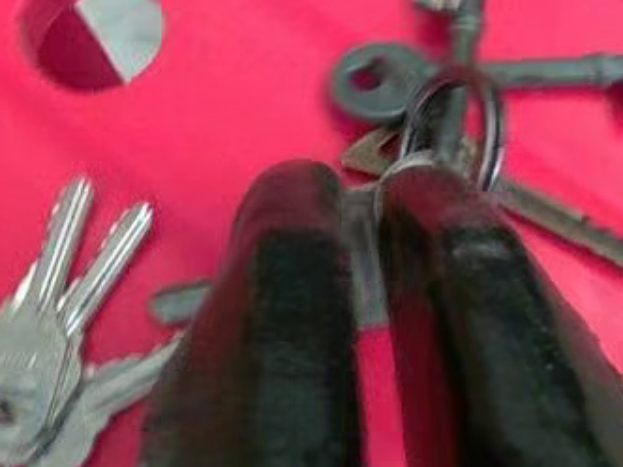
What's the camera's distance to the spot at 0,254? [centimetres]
The depth is 14.1 centimetres.
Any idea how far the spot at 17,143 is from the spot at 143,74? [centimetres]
Straight line: 2.8 centimetres.
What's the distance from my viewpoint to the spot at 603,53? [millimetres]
The camera is 134 millimetres from the spot at 603,53.
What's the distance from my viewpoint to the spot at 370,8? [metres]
0.147 metres from the camera.
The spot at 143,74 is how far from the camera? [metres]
Depth: 0.150 metres.
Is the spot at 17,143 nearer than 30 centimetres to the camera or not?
yes
